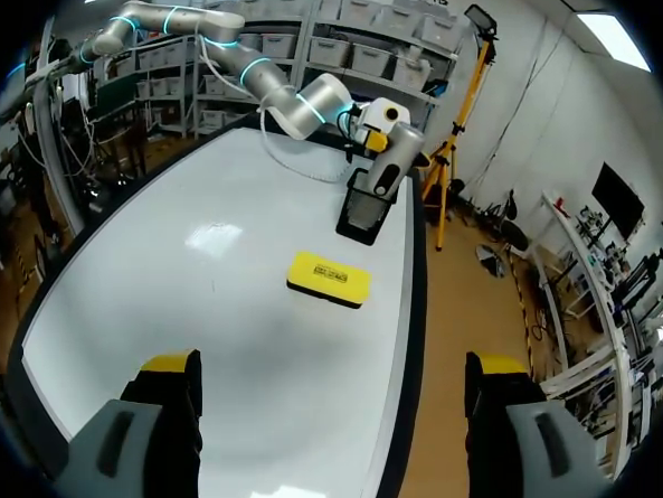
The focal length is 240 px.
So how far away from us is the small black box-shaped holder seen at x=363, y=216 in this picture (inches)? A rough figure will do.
15 inches
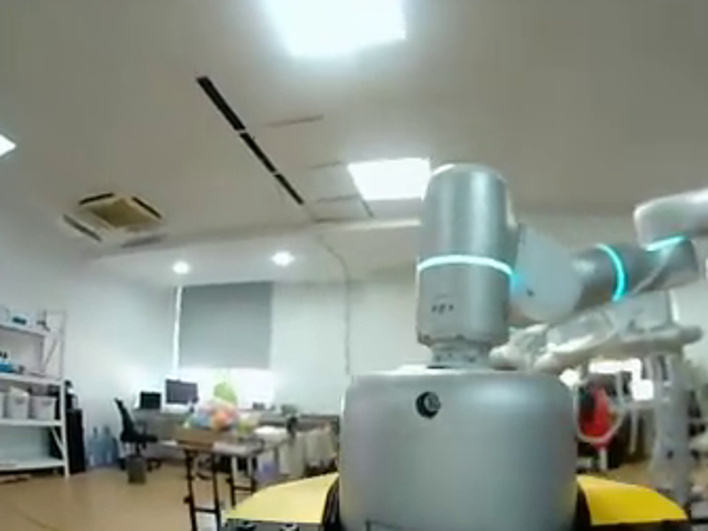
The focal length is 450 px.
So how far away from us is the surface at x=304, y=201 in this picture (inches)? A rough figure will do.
153 inches
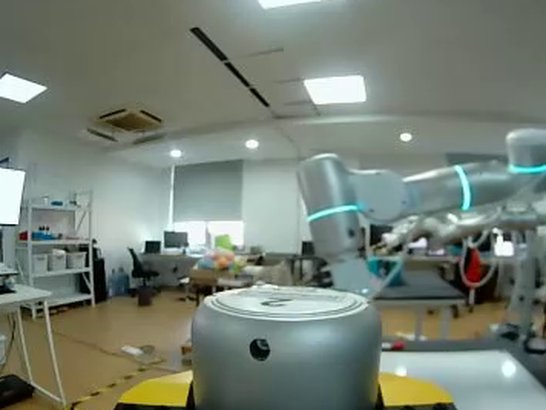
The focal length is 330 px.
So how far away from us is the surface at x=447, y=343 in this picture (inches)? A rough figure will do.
29 inches
